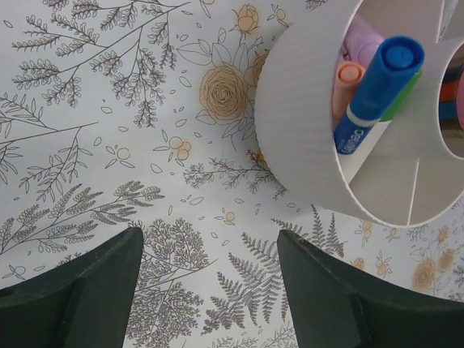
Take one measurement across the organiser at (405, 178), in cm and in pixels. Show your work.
Actual size ≈ 9.9 cm
Opposite edges: (256, 113), (437, 113)
Apparent size = 437 − 256 = 181 px
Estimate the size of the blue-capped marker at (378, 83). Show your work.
Actual size ≈ 5.5 cm
Opposite edges: (334, 140), (413, 40)
Apparent size = √((413 − 334)² + (140 − 40)²) = 127 px
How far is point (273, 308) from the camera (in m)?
0.286
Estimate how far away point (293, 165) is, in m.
0.191
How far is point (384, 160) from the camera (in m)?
0.205
